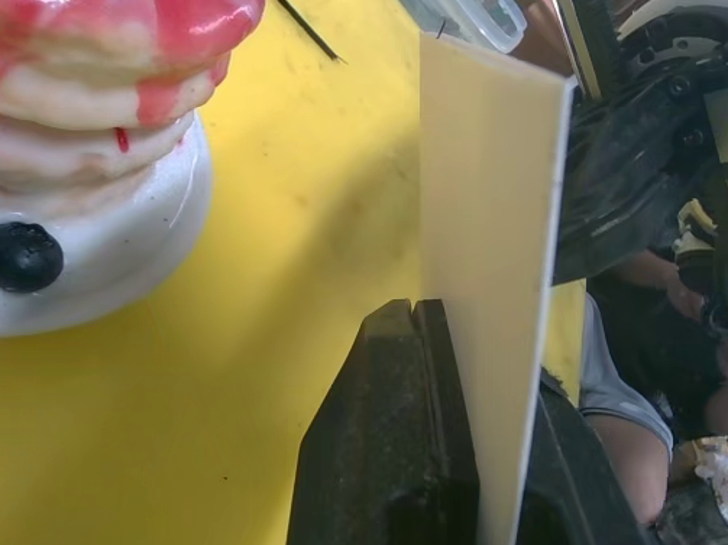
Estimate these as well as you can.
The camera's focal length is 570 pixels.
<question>farther from camera: the surface at column 440, row 317 or the surface at column 51, row 289?</question>
<answer>the surface at column 51, row 289</answer>
<question>Need depth of the surface at column 583, row 243 from the camera.</question>
<answer>113 mm</answer>
<question>Depth to the surface at column 327, row 406, please.</question>
<answer>68 mm</answer>
<question>what is distance between the surface at column 327, row 406 and the surface at column 51, row 289</question>
<answer>65 mm</answer>
<question>depth from camera for the surface at column 204, row 153</question>
<answer>150 mm</answer>
